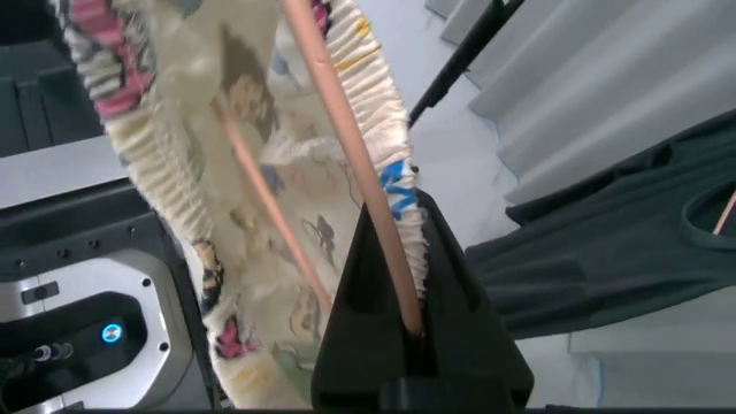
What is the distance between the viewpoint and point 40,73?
14.33 inches

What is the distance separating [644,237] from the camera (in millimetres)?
440

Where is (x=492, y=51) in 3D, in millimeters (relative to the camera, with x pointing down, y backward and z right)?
(-617, -1459, 500)

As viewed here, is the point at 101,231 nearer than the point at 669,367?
Yes

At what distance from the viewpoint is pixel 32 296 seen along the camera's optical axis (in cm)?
31.9

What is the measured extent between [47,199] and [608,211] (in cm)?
67.1

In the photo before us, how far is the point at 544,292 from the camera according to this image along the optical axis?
47.4cm

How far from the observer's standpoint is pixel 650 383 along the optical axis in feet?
3.858

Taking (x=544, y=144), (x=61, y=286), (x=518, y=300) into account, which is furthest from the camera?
(x=544, y=144)

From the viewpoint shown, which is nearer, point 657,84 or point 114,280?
point 114,280

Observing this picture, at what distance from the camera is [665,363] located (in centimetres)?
112.0

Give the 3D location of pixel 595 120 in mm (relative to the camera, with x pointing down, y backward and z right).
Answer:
(-277, -1167, 726)

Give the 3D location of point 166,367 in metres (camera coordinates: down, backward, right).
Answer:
(0.141, -0.324, -0.176)

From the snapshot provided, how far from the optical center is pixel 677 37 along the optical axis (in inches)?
36.29

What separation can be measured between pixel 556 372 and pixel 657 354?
311mm

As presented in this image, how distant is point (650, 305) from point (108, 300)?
0.533 m

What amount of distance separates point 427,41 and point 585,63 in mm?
672

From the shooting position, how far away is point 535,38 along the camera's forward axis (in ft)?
4.163

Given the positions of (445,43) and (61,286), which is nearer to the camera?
(61,286)

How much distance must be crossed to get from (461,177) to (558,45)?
1.784 feet

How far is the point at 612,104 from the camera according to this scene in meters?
1.103

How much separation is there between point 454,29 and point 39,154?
62.76 inches

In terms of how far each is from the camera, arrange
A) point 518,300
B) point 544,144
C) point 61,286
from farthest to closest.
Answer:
point 544,144, point 518,300, point 61,286
